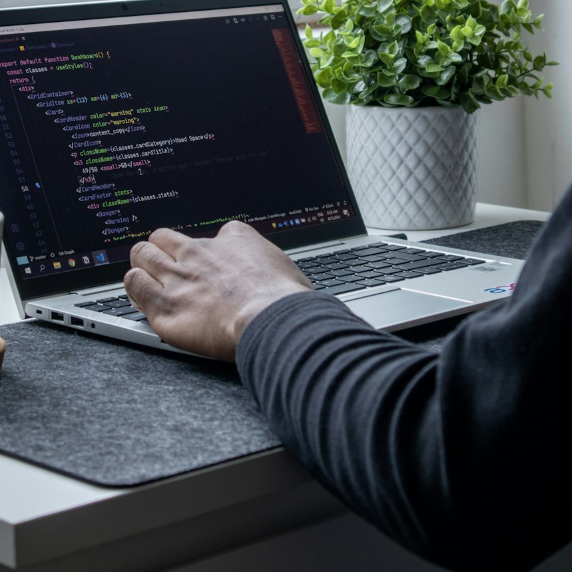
**Question:** Not the pixel distance, the real one: how far is the textured planter at <414, 165> from the screen bezel at <131, 9>? Round it.
**Answer:** 0.3 meters

**Question:** Not the pixel distance, the real one: how far is the laptop keyboard at <336, 274> from the potted plant at <418, 72>? Round it.
**Answer:** 0.3 meters

**Question:** How wide is the textured planter, so I know how far to open the claw? Round it.
**Answer:** 0.1 meters

**Question:** how long is the laptop keyboard at <336, 274> actually, not in the image
Round it.
**Answer:** 0.3 meters

**Question:** Which one is less deep in the scene, the laptop keyboard at <336, 274> or the textured planter?
**Answer:** the laptop keyboard

